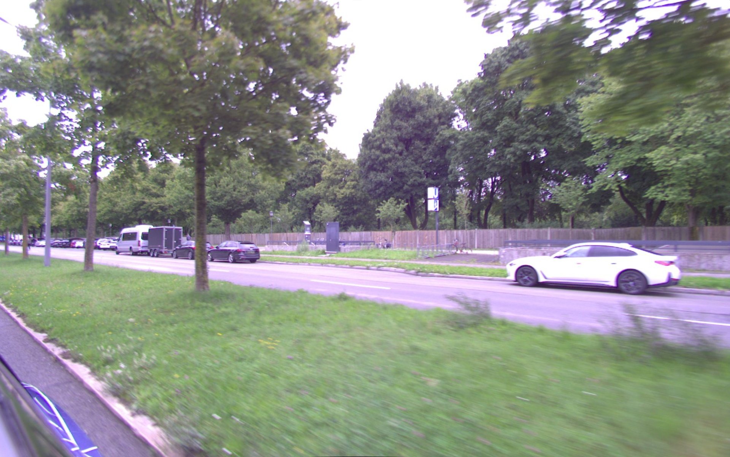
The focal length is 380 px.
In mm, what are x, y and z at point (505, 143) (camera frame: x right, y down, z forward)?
(13136, -7308, 34028)

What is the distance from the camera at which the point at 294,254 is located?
2811 centimetres

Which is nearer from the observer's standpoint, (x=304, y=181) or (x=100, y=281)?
(x=100, y=281)

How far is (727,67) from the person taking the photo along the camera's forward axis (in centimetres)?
272

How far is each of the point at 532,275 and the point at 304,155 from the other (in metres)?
8.81

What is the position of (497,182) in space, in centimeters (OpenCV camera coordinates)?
(1634, -518, 4490)

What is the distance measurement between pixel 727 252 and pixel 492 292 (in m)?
10.1

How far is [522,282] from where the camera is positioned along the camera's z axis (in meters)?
12.6

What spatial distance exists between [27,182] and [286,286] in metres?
17.3

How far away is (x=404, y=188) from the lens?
41548mm

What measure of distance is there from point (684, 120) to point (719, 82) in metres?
22.4

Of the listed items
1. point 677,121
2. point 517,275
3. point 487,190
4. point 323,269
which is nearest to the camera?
point 517,275

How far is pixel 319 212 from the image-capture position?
51.4m

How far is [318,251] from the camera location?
27.9 meters

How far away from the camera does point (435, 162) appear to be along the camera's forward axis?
4166cm

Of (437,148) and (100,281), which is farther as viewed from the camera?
(437,148)

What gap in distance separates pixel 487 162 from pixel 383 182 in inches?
450

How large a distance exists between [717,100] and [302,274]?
1388 cm

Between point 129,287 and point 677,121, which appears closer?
point 129,287

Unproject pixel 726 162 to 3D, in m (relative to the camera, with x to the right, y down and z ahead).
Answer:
(21.43, -3.70, 22.14)

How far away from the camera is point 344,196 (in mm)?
47720

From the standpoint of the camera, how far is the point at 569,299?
905 centimetres

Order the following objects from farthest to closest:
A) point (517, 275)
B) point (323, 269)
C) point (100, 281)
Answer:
point (323, 269) → point (517, 275) → point (100, 281)
